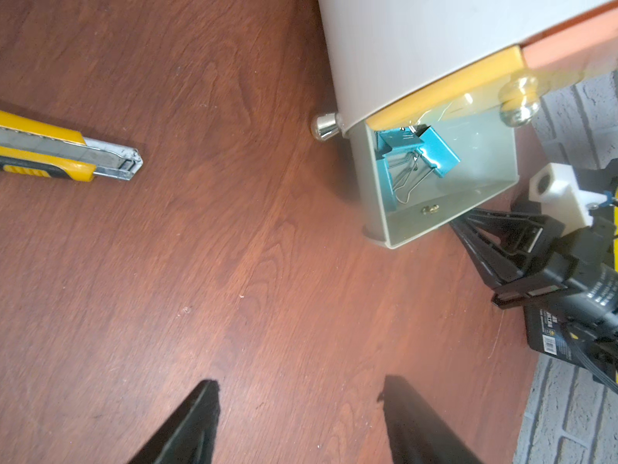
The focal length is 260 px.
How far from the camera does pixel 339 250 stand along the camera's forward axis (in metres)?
0.29

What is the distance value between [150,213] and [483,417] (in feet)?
2.09

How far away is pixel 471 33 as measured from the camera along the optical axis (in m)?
0.11

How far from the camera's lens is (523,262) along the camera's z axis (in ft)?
0.81

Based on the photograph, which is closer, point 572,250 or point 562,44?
point 562,44

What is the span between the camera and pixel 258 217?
9.19 inches

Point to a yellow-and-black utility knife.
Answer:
(39, 148)

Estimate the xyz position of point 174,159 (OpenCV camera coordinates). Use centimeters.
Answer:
(-10.2, -5.1, 19.5)

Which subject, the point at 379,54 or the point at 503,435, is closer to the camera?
the point at 379,54

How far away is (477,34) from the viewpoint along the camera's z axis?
10.9 centimetres

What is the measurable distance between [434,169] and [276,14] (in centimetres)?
22.6

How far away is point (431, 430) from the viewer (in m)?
0.07

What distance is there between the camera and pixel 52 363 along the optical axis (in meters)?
0.16

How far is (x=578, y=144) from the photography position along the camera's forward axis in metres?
0.55

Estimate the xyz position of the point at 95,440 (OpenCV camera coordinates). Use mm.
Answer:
(-150, 137, 177)

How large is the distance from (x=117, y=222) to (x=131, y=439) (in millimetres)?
151

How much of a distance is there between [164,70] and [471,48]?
0.19 metres

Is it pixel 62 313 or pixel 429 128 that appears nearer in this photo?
pixel 62 313
